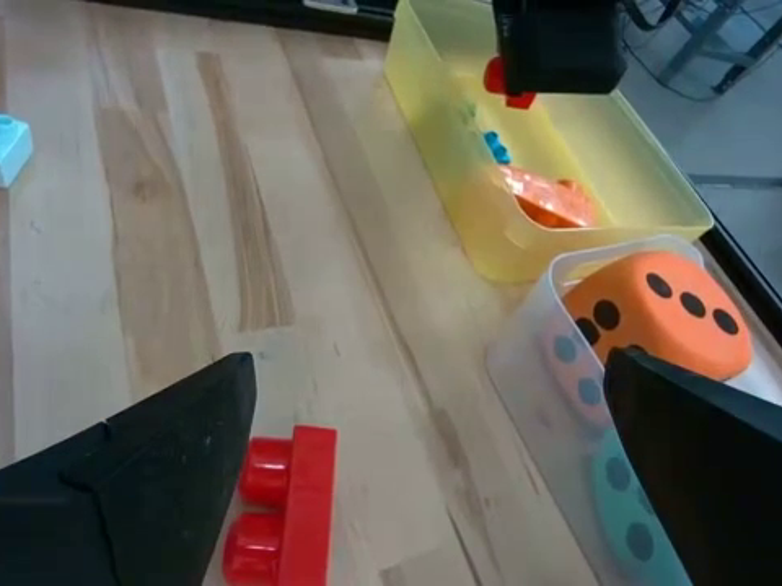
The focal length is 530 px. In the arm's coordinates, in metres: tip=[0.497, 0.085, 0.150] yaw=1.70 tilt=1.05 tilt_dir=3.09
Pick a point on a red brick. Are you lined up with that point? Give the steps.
Red brick: pixel (284, 503)
Where the gripper would land if lowered vertically: (325, 529)
Offset right in the picture ~ -0.017 m
Offset up in the picture ~ 0.009 m
Picture right, in the arm's axes = (cos(yaw), sin(yaw)) = (cos(1.70), sin(1.70)) = (-0.129, 0.992)
Picture up, in the arm's axes = (-sin(yaw), cos(yaw)) = (-0.992, -0.129)
Move = offset right * picture right + offset up * picture up = -0.017 * (-0.129, 0.992) + 0.009 * (-0.992, -0.129) = (-0.007, -0.018) m
Target = tip + move = (0.497, 0.085) + (-0.007, -0.018) = (0.490, 0.067) m
Distance to move = sqrt((-0.007)**2 + (-0.018)**2) = 0.019 m
Lined up (within 0.02 m)? 0.019 < 0.02, so yes
